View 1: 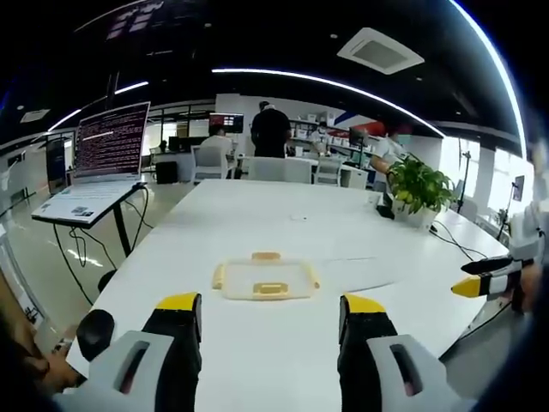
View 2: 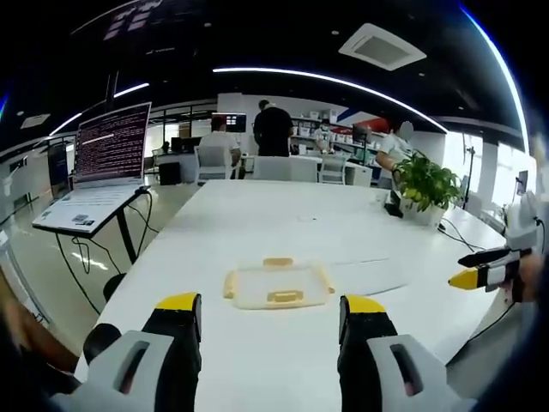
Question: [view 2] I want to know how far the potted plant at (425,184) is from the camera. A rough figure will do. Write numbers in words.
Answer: fifty-seven centimetres

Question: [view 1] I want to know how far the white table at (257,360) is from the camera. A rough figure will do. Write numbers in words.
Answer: eighteen centimetres

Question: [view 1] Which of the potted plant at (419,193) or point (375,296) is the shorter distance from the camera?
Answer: point (375,296)

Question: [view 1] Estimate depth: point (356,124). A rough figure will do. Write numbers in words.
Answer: five hundred twenty centimetres

